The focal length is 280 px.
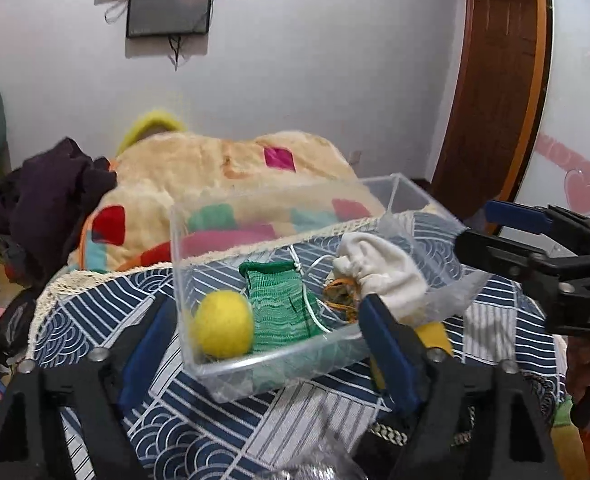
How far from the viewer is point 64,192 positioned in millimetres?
414

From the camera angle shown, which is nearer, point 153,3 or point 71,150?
point 71,150

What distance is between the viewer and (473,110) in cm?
168.8

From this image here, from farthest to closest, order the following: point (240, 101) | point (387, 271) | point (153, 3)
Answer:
point (240, 101), point (153, 3), point (387, 271)

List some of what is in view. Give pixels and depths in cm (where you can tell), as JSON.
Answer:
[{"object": "green knit pouch", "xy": [279, 294], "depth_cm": 22.4}, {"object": "yellow felt ball", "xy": [223, 329], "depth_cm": 16.5}, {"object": "white drawstring pouch", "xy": [382, 273], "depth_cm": 20.3}, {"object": "clear plastic bin", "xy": [268, 367]}]

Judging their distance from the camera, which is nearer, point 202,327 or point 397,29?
point 202,327

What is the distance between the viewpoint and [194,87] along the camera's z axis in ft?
3.945

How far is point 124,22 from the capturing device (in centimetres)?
83.3

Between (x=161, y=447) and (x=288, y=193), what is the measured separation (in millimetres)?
249

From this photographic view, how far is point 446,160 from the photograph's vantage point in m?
2.073

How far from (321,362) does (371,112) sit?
188.9 centimetres

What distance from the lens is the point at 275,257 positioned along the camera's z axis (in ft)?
0.976

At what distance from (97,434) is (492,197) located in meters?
2.285

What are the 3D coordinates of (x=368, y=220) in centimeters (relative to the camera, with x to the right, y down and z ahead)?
(9.4, -2.4, 34.9)

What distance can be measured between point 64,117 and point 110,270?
1193 millimetres

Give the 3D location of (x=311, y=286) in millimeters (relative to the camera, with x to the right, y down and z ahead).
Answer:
(16, 45, 268)

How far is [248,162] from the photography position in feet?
2.254

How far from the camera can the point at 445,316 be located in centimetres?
23.0
